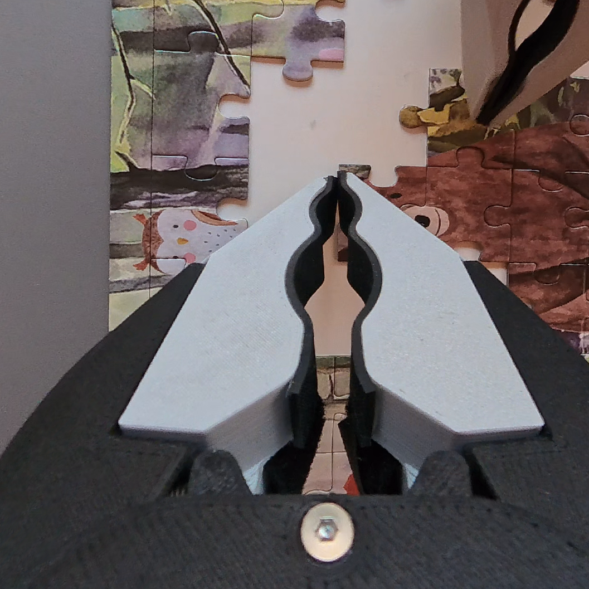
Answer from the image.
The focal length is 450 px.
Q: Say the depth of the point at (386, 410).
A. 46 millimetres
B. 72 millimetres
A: B.
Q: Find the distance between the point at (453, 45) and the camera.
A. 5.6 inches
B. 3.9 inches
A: A.
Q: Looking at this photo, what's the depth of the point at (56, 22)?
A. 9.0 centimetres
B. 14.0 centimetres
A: B.
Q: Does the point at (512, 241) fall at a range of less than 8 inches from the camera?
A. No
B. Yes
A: B.
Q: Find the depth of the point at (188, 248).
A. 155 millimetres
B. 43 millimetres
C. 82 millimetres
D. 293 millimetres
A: A.
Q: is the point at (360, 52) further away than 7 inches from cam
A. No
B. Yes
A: A.
